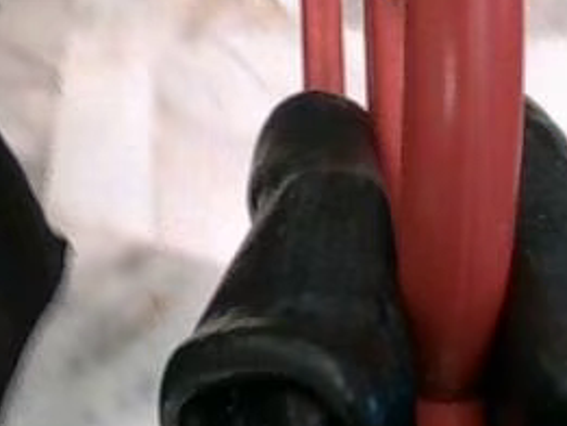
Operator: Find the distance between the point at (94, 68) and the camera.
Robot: 99.3 cm
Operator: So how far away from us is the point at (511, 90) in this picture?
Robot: 5.8 cm
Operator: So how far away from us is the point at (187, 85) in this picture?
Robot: 96.5 cm
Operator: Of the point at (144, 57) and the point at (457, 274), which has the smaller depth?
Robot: the point at (457, 274)
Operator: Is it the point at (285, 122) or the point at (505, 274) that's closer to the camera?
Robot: the point at (505, 274)
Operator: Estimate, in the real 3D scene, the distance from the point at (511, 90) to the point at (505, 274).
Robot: 1.3 cm
